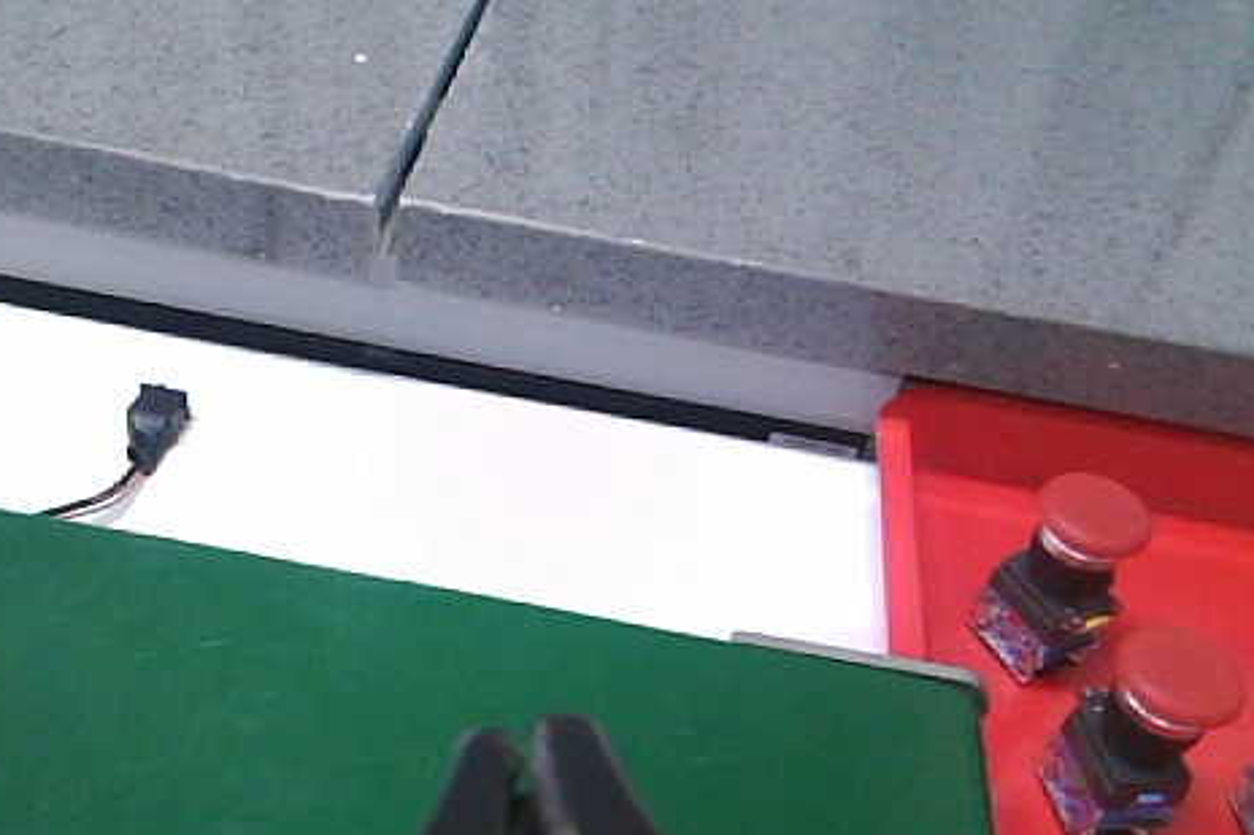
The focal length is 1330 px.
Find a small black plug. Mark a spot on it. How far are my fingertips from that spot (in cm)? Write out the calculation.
Where the fingertips would meet: pixel (550, 831), depth ≈ 11.7 cm
Small black plug: pixel (160, 409), depth ≈ 54.7 cm
Ahead = object depth - fingertip depth = 54.7 - 11.7 = 43.0 cm
Right of the fingertips ≈ -14.9 cm
Down from the fingertips ≈ -5.5 cm
Straight-line distance = sqrt(ahead^2 + right^2 + down^2) = sqrt(43.0^2 + (-14.9)^2 + (-5.5)^2) = 45.8 cm
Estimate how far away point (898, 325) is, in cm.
52.0
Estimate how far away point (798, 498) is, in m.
0.561
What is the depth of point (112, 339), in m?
0.592
